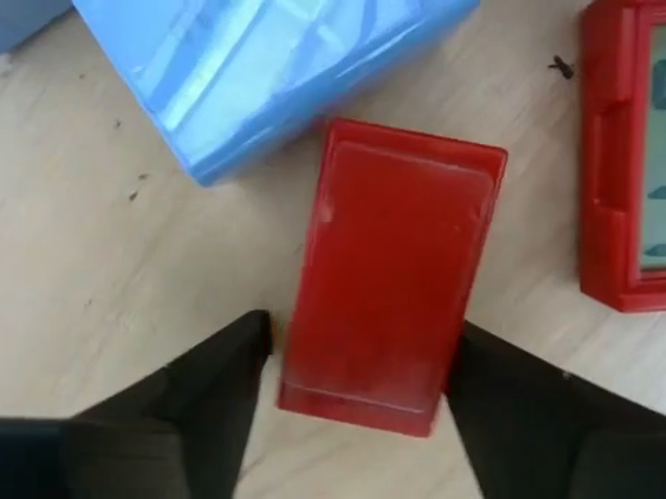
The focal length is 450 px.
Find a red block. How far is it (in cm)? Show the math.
Position in the image: (408, 185)
Edge pixels: (360, 425), (420, 133)
Span in the image = √((420 − 360)² + (425 − 133)²) = 298 px
True span ≈ 5.6 cm
Depth = focal length × true span ÷ span in the image = 450 × 5.6 ÷ 298 = 8.5 cm
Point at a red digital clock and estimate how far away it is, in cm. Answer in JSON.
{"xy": [665, 46], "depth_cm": 8.1}
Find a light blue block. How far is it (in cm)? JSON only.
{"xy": [236, 67], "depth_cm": 6.8}
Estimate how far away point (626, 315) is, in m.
0.10
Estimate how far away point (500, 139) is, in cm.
9.4
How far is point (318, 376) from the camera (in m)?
0.09
